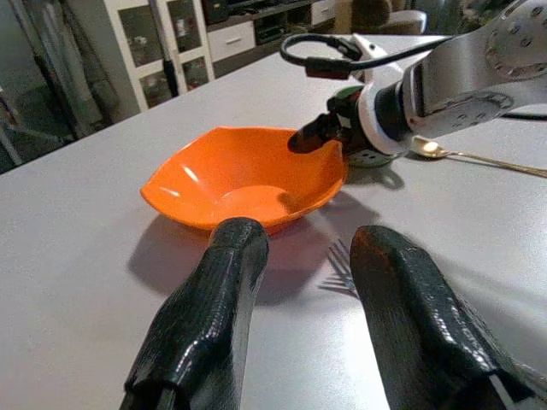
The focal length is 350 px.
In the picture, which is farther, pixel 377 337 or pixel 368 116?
pixel 368 116

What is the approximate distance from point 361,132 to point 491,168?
0.187 metres

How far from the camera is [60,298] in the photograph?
0.952ft

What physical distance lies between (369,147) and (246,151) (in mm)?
148

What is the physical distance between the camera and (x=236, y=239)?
85mm

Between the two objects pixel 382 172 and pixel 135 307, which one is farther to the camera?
pixel 382 172

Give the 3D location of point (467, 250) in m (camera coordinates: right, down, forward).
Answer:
(0.161, 0.038, 0.291)

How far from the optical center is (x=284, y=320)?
25.1 centimetres

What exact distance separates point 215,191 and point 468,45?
26.4cm

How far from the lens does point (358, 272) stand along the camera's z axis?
0.099 meters

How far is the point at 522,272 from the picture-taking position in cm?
26.8

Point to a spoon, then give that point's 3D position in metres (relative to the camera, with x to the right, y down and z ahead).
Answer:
(444, 151), at (0.201, -0.064, 0.413)

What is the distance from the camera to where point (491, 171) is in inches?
14.91

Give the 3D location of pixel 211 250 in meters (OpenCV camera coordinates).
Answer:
(-0.015, 0.010, 0.078)

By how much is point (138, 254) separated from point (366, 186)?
0.798ft

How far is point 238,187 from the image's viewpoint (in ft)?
1.294

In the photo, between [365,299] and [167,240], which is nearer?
[365,299]

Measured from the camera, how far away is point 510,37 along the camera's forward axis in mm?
204
